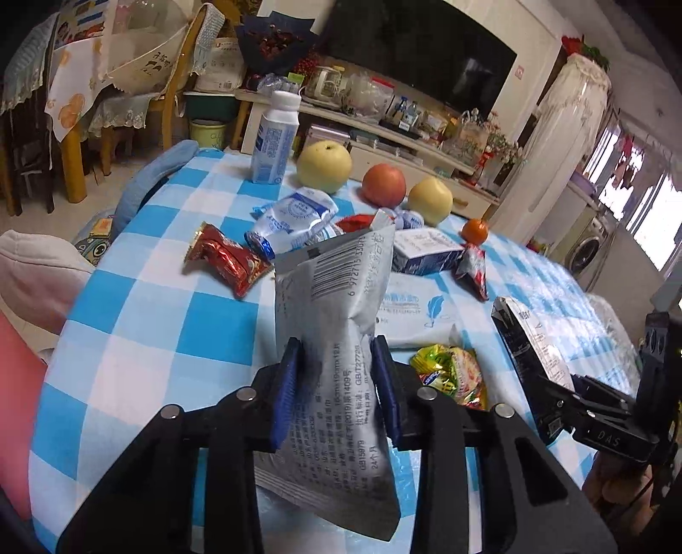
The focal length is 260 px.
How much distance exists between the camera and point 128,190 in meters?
0.24

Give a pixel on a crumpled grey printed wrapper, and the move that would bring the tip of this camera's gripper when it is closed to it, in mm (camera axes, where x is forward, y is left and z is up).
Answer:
(336, 307), offset (-25, 0, 23)

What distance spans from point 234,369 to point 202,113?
146.2 centimetres

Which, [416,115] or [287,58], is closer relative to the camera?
[287,58]

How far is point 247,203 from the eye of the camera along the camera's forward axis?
301 millimetres

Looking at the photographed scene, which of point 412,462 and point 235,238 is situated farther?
point 235,238

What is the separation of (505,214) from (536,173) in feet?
1.35

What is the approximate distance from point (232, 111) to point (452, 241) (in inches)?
51.60

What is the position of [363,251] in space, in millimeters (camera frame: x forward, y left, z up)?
(116, -12, 12)

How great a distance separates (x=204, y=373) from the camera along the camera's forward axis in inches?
5.81

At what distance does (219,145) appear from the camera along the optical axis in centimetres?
121.3

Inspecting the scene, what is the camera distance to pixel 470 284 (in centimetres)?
34.5

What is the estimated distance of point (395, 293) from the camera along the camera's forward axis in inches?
9.43

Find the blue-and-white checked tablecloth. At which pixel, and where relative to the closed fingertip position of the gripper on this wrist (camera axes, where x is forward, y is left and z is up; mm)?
[141,307], offset (28, 150, 13)

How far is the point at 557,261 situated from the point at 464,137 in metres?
1.55

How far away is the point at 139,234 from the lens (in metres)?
0.21

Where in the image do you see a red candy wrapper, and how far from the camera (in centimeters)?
(225,260), 19.4 centimeters

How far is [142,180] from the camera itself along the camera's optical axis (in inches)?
9.93

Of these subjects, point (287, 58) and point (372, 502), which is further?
point (287, 58)

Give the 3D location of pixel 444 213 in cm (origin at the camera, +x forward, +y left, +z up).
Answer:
(41.3, -18.5, 11.1)

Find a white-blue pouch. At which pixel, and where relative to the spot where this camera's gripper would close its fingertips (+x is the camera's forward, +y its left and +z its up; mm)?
[294,222], offset (112, 40, 88)
